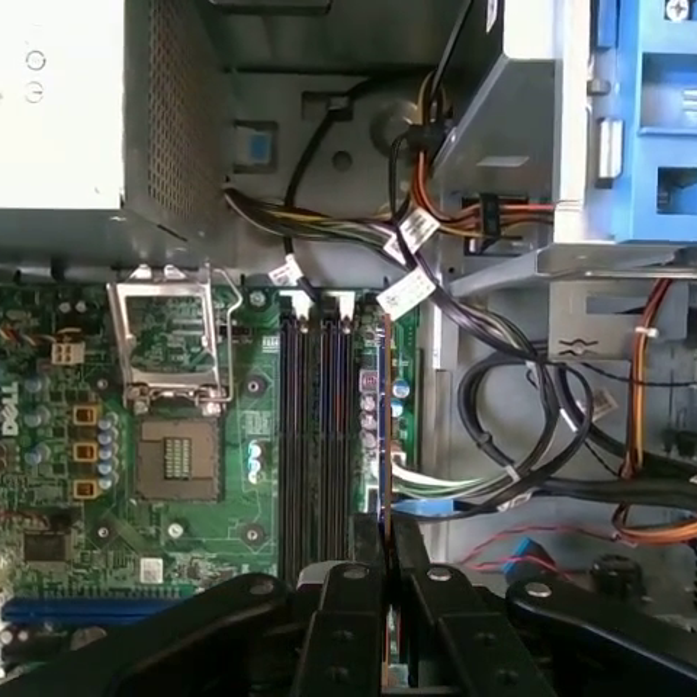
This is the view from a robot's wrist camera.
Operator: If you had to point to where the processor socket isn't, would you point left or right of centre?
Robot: right
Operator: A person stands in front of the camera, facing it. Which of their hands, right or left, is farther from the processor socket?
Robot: left
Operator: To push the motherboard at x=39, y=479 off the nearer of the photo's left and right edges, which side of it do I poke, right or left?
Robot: right
